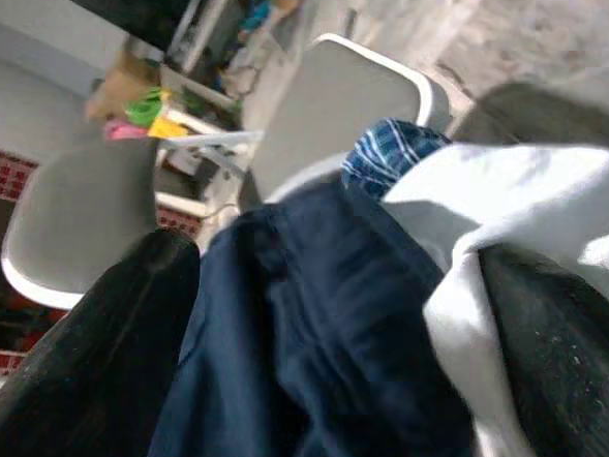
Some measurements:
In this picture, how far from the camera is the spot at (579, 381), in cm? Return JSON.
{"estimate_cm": 6.4}
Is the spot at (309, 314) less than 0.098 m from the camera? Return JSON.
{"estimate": false}
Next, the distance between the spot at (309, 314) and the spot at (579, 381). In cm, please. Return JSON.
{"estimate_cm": 9.3}
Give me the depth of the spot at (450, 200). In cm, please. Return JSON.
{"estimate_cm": 17.2}
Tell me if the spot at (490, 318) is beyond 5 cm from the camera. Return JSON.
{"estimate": true}
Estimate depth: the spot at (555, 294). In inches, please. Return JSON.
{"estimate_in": 2.8}
